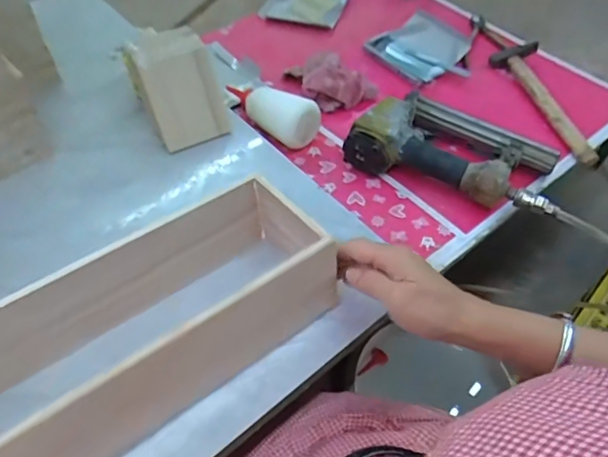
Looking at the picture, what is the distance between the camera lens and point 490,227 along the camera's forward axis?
0.587m

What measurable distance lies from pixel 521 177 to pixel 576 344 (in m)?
0.311

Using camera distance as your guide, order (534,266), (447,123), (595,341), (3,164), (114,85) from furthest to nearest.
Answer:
(534,266) → (114,85) → (447,123) → (3,164) → (595,341)

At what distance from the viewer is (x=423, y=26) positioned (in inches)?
32.08

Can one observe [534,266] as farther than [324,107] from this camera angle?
Yes

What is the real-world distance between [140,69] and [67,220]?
0.196 meters

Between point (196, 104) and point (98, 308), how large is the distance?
0.940 feet

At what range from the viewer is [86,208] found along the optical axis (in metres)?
0.578

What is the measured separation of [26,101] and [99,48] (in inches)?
11.75

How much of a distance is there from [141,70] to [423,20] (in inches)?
18.43

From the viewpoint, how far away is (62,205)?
574 mm

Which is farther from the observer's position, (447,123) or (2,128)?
(447,123)

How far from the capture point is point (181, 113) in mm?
623

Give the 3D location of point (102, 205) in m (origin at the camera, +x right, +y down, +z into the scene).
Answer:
(-0.236, -0.027, 0.583)

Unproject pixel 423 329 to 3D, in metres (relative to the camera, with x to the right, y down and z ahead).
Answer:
(0.096, 0.081, 0.400)

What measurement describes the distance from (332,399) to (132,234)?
0.293m

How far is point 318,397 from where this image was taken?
21.98 inches

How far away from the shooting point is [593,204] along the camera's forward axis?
5.410 feet

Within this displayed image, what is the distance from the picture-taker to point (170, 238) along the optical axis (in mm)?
490

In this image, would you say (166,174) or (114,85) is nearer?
(166,174)

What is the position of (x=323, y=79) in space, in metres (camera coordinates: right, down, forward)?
(0.027, -0.210, 0.703)

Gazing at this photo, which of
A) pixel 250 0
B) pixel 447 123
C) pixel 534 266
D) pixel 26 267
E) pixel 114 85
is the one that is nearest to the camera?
pixel 26 267

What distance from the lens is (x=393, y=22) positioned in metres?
0.939
